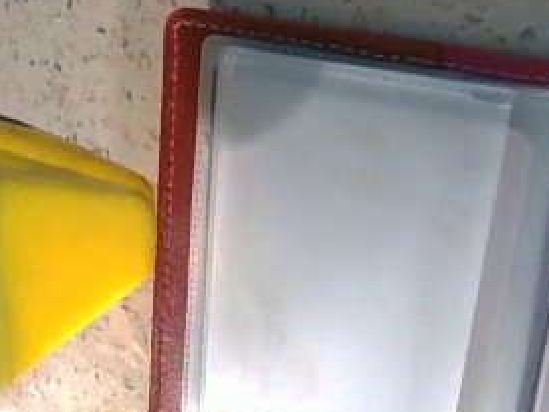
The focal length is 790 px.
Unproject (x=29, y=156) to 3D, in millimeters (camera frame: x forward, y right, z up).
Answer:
(141, -45, 9)

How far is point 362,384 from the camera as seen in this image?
0.149 m

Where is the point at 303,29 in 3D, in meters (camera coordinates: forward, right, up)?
(0.149, 0.005, 0.033)

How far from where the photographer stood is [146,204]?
138 mm

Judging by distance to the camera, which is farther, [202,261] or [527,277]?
[202,261]

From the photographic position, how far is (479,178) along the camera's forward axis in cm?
12.6

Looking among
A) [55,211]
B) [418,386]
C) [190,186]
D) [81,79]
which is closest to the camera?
[55,211]

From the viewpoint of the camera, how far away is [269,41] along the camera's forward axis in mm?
149

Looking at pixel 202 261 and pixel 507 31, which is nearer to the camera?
pixel 507 31

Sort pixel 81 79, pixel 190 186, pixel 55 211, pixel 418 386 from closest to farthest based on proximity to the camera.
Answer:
pixel 55 211, pixel 418 386, pixel 190 186, pixel 81 79

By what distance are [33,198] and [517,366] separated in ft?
0.264

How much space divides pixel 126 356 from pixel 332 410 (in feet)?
0.234

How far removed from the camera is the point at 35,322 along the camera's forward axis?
118mm

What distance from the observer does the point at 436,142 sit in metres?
0.129

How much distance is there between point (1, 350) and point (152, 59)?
0.270 ft

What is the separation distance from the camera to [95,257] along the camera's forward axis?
0.128 metres

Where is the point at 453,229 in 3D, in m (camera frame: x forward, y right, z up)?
(0.131, 0.028, -0.003)

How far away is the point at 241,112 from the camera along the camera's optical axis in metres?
0.149

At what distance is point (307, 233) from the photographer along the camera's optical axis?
0.147 m

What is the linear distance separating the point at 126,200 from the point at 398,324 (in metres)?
0.051

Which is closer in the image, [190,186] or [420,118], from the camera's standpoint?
[420,118]

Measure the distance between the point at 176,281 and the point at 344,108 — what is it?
6.4 centimetres

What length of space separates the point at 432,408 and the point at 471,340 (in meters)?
0.016
